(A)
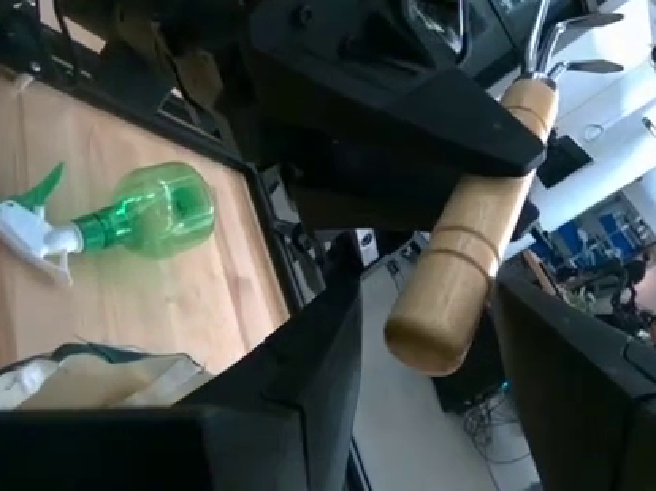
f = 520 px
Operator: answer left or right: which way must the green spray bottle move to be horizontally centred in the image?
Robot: right
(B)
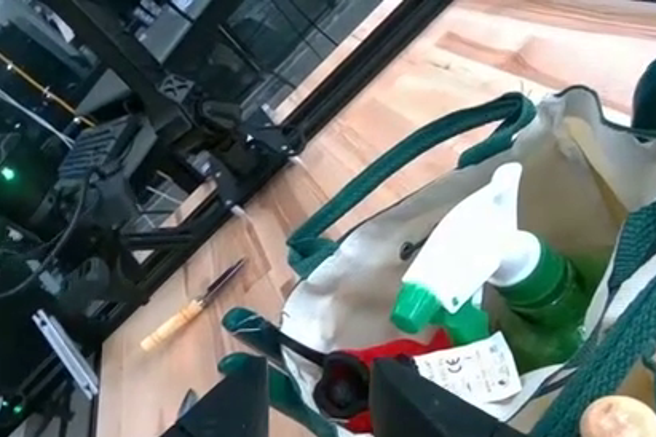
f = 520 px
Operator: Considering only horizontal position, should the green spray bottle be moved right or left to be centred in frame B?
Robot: left
